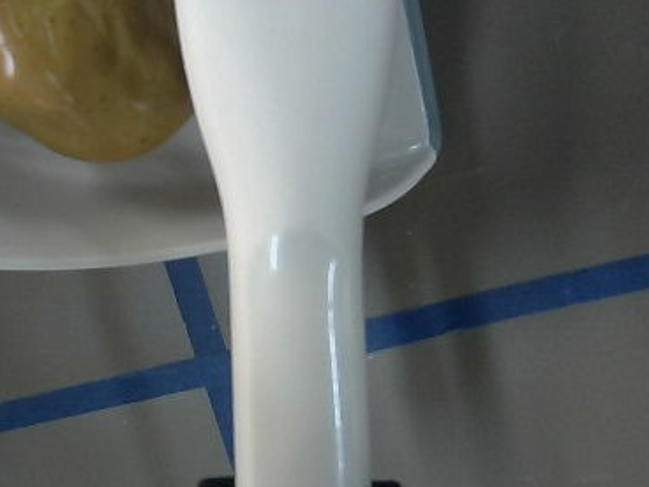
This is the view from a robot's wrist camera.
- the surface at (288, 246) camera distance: 13.9 centimetres
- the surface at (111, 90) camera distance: 17.0 centimetres
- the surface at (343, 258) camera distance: 14.2 centimetres
